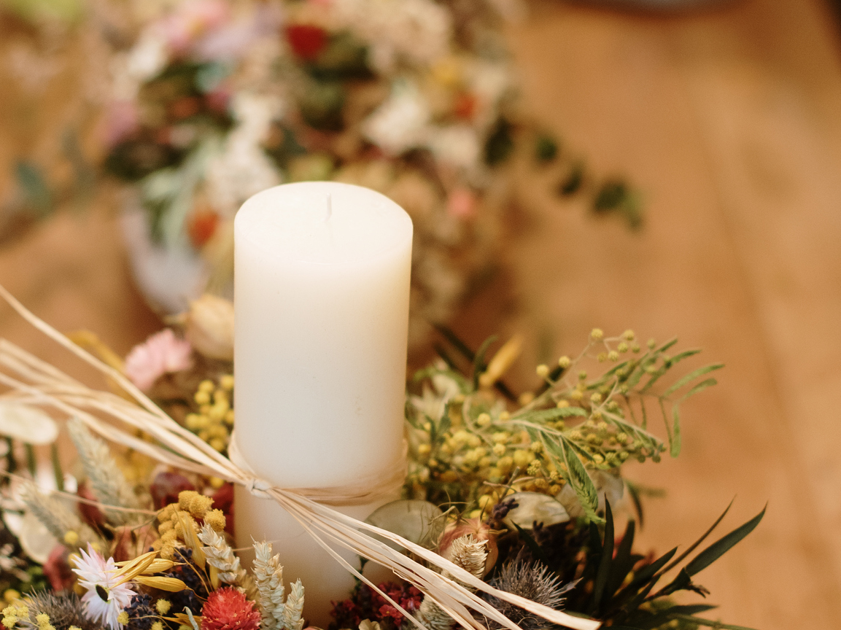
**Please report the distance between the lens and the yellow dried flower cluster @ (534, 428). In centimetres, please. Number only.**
62.2

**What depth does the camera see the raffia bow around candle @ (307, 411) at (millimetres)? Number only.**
613

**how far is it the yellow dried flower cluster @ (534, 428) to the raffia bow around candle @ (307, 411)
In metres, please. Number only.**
0.080

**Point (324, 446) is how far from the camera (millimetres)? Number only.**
619

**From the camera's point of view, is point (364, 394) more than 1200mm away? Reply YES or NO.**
NO.

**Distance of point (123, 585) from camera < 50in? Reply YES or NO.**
YES.

